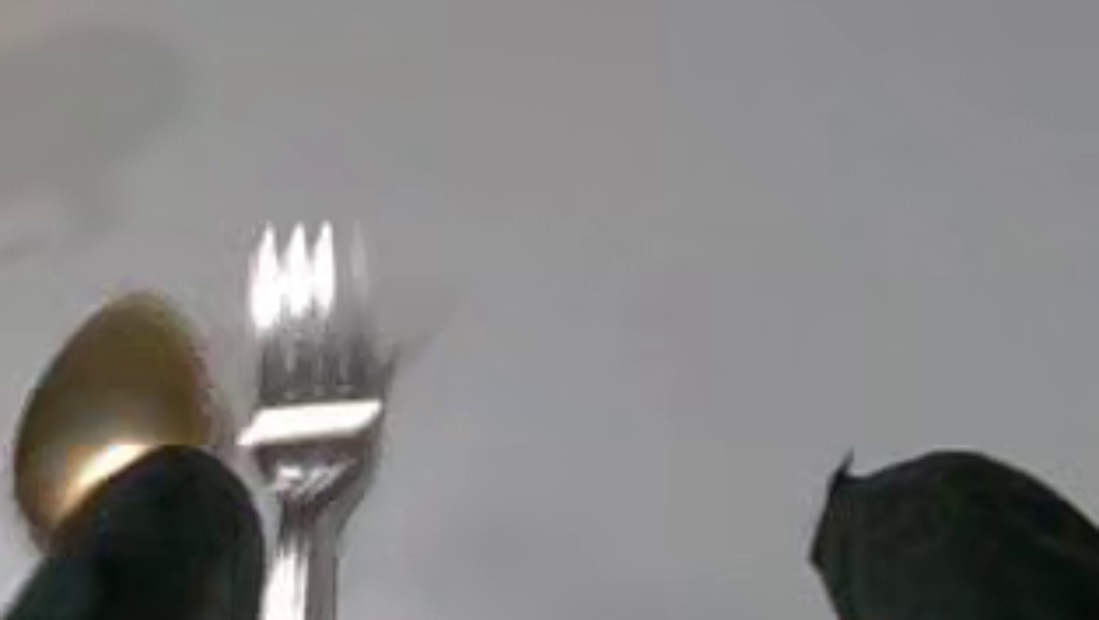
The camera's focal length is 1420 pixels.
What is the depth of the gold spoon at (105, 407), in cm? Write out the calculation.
Actual span ~ 4.4 cm
Endpoints: (11, 461), (201, 354)
Apparent span = sqrt((201 - 11)**2 + (461 - 354)**2) = 218 px
Depth = focal length * actual span / apparent span = 1420 * 4.4 / 218 = 28.7 cm
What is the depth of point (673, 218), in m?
0.33
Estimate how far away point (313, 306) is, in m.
0.32
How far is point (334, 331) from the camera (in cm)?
30.9
